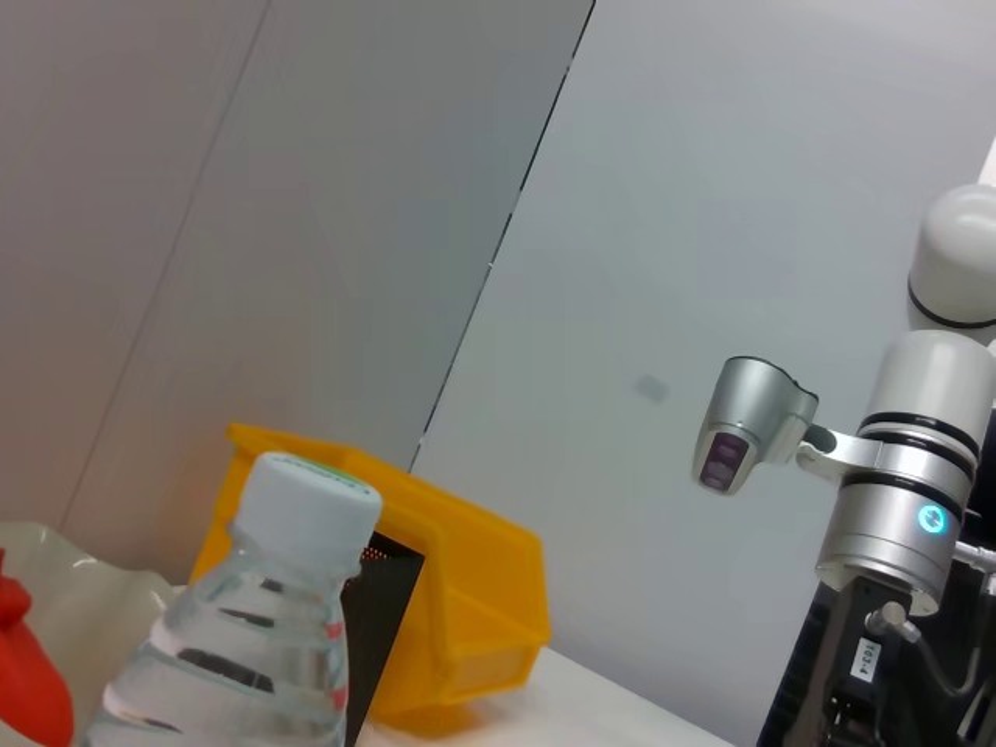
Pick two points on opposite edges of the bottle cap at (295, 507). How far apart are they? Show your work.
Actual span ≈ 3.1 cm
Endpoints: (244, 484), (367, 540)
Span in the image = √((367 − 244)² + (540 − 484)²) = 135 px
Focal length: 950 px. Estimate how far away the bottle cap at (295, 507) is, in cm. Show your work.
Depth = focal length × actual span / span in the image = 950 × 3.1 / 135 = 21.8 cm
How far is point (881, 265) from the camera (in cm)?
85.3
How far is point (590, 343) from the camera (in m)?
0.93
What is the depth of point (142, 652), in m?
0.22
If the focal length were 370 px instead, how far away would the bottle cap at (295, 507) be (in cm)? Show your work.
Depth = focal length × actual span / span in the image = 370 × 3.1 / 135 = 8.5 cm
